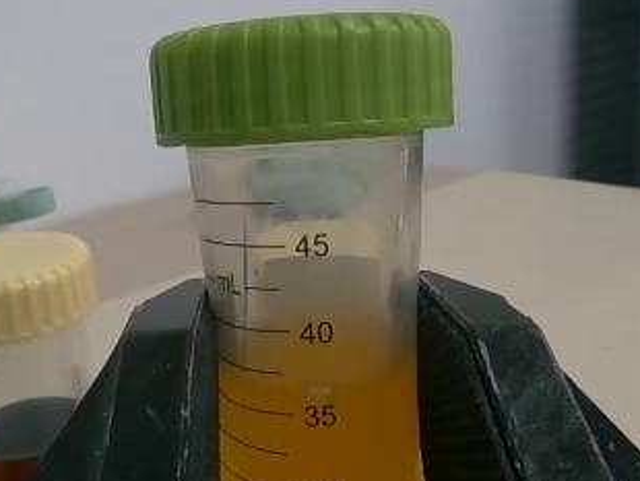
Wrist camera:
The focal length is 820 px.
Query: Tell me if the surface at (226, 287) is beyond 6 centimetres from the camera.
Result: Yes
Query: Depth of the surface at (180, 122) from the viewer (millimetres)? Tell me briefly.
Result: The range from the camera to the surface at (180, 122) is 84 millimetres.
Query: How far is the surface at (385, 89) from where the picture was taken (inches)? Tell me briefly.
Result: Along the camera's viewing axis, the surface at (385, 89) is 3 inches out.
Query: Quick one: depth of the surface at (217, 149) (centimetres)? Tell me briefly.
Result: Relative to the camera, the surface at (217, 149) sits at a depth of 9 centimetres.
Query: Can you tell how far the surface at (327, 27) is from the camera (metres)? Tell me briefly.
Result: From the lens, the surface at (327, 27) is about 0.08 metres away.
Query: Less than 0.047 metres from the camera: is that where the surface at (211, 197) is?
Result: No
